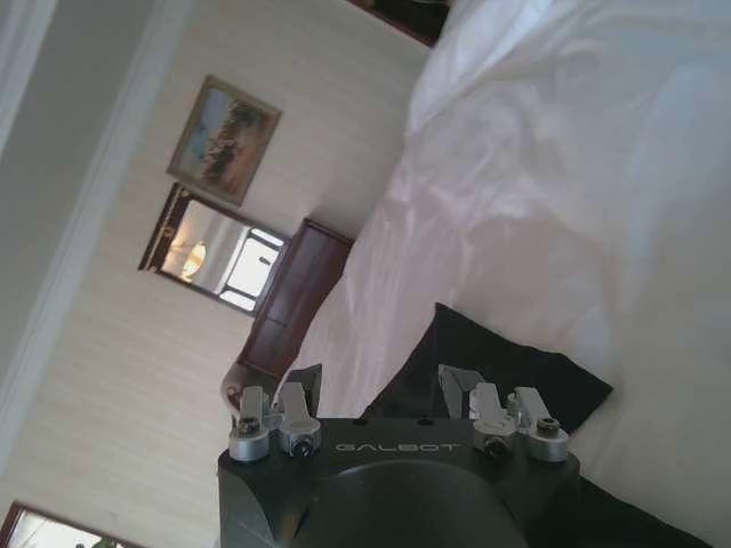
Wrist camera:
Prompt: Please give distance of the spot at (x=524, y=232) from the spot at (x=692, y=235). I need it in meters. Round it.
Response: About 0.17 meters, straight-line.

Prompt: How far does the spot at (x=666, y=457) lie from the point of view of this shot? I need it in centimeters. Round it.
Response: Approximately 19 centimeters.

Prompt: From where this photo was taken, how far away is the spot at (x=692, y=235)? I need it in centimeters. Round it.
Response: It's 21 centimeters away.

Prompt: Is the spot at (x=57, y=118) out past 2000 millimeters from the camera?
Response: yes

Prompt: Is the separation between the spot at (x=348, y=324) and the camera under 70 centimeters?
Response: no

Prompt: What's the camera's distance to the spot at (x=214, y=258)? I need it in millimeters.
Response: Depth: 3437 millimeters.

